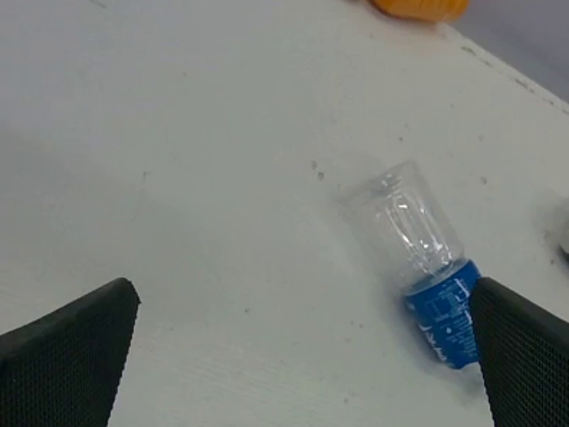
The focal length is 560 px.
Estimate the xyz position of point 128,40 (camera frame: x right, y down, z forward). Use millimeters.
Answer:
(-121, -134, 449)

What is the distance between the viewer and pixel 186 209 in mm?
421

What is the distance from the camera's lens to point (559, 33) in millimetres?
587

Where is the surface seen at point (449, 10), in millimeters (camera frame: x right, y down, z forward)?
(162, -199, 542)

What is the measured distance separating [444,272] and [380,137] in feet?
0.490

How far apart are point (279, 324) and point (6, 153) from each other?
8.73 inches

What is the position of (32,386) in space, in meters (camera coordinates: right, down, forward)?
(-0.046, 0.031, 0.104)

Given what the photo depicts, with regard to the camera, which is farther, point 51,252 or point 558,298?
point 558,298

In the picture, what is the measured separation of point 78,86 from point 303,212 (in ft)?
0.632

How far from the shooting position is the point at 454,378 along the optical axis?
1.499 feet

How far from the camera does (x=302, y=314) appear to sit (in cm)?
42.7

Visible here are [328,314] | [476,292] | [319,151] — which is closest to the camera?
[476,292]

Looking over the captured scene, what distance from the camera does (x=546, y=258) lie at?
1.773 feet

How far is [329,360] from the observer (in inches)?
16.64

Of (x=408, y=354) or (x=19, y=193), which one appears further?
(x=408, y=354)

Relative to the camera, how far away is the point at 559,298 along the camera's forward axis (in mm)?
530

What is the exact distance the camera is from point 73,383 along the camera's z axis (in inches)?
4.70

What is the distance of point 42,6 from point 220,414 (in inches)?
12.81

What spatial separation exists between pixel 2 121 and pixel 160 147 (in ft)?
0.346

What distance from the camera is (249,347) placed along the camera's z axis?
15.91 inches

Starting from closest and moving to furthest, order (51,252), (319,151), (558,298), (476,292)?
1. (476,292)
2. (51,252)
3. (319,151)
4. (558,298)

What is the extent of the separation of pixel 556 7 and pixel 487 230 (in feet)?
0.820

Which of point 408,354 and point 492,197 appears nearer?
point 408,354
